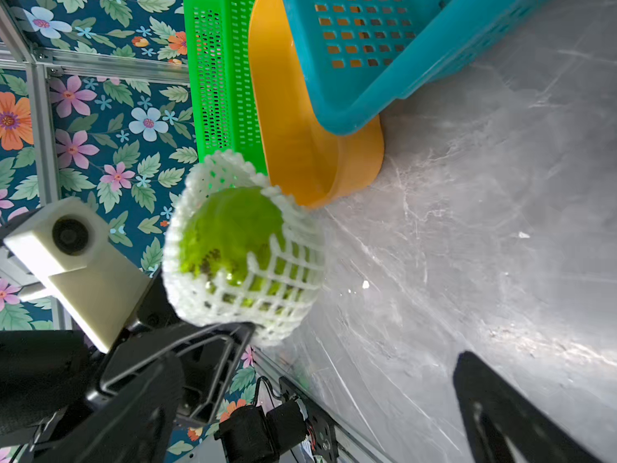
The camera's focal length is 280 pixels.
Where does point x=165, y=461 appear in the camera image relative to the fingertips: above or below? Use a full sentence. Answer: In the camera image, point x=165, y=461 is below the fingertips.
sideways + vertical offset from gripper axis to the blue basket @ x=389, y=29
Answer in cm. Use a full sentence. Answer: In the tool frame, pointing the fingers straight at the blue basket @ x=389, y=29 calls for a shift of 5.7 centimeters to the right and 10.8 centimeters up.
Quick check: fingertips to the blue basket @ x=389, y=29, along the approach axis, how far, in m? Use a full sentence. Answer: The blue basket @ x=389, y=29 lies ahead of the gripper tips, along the gripper axis, by 0.178 meters.
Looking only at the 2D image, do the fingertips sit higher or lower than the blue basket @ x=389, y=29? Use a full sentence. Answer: The fingertips are lower in the 2D image.
